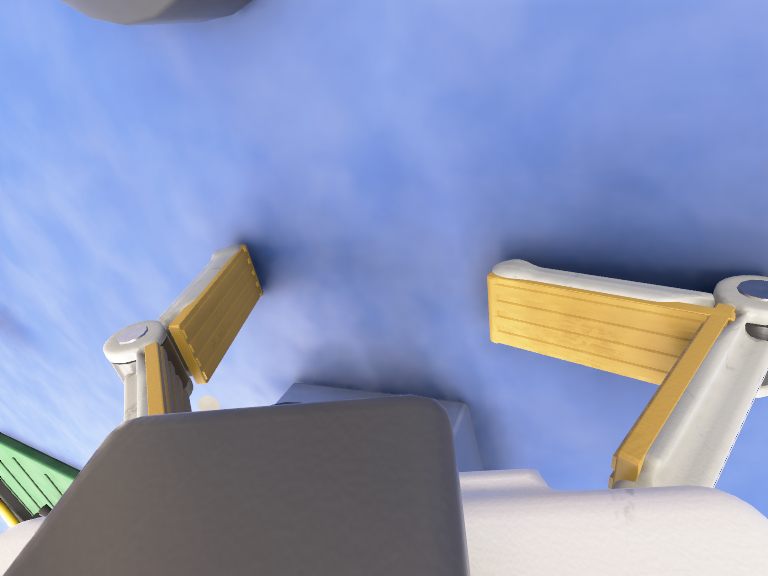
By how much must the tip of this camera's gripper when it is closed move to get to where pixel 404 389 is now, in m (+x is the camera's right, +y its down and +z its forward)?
(0.004, 0.054, 0.012)

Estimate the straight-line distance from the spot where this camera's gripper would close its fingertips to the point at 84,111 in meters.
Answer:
0.145

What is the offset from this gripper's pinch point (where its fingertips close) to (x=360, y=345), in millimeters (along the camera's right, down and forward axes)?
(-15, 35, 10)

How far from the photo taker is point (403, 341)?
0.171 meters

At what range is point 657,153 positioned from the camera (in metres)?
0.104

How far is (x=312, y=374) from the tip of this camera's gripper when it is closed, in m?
0.074

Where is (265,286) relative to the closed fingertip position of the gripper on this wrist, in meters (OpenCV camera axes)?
(-0.056, 0.011, 0.017)

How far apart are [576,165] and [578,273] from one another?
0.096 ft

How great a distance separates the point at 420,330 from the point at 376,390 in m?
0.044

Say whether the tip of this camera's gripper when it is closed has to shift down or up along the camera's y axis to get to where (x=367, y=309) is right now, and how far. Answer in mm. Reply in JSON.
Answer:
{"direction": "down", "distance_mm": 20}

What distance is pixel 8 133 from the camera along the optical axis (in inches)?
8.44

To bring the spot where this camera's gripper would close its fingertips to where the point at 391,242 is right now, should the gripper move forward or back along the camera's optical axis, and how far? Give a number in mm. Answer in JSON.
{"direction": "back", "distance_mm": 23}

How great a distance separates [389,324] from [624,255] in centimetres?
8.4

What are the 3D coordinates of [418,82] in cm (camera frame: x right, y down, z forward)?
(0.9, -5.6, 11.9)

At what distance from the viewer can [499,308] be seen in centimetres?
12.9

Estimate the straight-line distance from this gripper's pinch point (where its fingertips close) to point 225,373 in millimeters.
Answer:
129

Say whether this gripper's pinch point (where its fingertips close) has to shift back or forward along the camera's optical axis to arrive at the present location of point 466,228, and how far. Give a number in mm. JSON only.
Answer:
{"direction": "back", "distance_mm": 37}

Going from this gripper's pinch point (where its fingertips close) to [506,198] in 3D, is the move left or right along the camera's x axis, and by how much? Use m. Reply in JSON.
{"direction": "right", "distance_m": 0.030}

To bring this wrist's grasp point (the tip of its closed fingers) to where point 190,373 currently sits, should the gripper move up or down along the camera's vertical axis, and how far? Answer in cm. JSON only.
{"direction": "down", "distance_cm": 4.0}

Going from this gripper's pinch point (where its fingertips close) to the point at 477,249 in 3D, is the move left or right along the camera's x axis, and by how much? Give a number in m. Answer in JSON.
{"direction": "right", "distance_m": 0.024}
